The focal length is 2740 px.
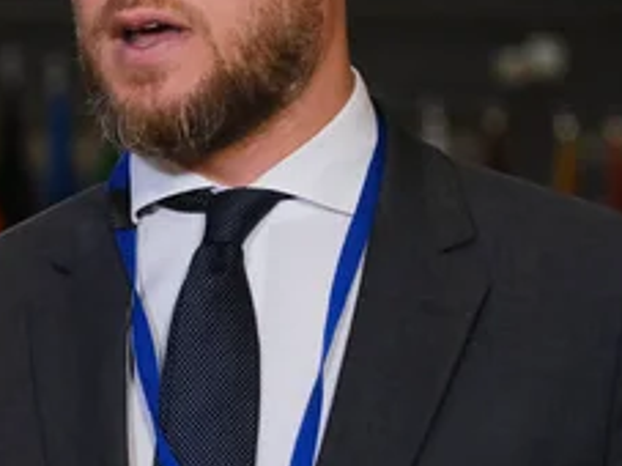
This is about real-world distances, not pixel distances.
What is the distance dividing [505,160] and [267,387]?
12905mm

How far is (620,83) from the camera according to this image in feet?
51.0

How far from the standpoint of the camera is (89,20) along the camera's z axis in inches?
67.5

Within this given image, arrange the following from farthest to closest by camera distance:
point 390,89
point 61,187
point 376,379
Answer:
point 390,89 > point 61,187 > point 376,379

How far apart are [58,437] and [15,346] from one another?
0.09 metres

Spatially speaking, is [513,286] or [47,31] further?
[47,31]

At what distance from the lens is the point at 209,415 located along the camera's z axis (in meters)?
1.71

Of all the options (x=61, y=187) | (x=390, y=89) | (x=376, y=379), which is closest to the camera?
(x=376, y=379)

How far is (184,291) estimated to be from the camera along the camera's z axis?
5.83ft

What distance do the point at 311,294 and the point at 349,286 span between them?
0.11 ft

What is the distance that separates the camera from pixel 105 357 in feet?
5.79

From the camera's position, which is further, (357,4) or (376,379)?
(357,4)

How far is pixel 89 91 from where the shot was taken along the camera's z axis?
1.79 metres

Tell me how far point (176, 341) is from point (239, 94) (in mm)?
164

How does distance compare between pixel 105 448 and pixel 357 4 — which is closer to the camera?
pixel 105 448

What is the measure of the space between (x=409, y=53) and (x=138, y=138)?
44.6 ft

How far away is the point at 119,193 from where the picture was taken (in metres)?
1.84

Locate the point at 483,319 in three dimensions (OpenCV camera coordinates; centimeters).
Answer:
(11, 5, 174)

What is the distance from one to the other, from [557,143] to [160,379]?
13.6m

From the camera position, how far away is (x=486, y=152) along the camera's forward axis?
14.1m

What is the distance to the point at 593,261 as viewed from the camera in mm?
1756

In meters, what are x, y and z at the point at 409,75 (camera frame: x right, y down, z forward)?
(0.55, -0.88, 15.25)

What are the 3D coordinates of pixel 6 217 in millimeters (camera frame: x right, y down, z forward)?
(-1330, -66, 11986)
